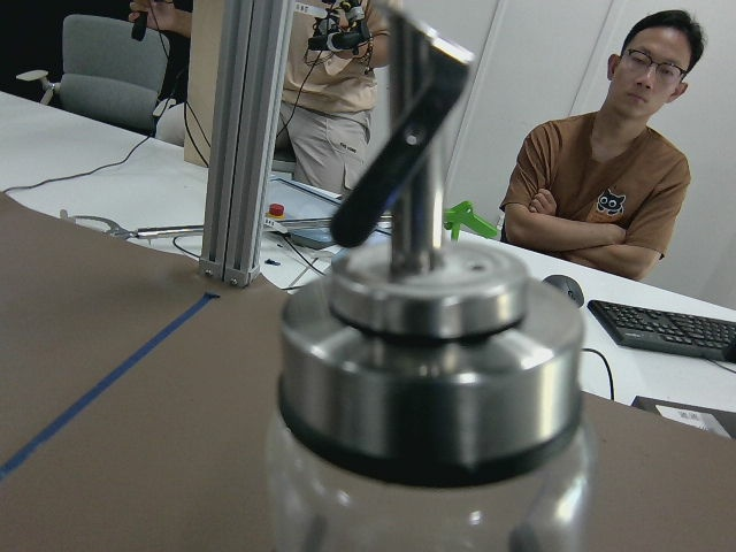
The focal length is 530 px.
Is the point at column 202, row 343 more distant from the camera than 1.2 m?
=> nope
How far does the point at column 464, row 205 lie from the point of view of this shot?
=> Approximately 1.082 m.
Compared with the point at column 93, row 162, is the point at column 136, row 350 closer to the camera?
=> yep
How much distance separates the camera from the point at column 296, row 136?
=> The camera is 1.579 m from the point at column 296, row 136.
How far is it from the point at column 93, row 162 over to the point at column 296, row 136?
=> Best guess: 0.591 m.
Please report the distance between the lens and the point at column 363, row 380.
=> 0.200 m from the camera.
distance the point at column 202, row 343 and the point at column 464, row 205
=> It's about 0.690 m.
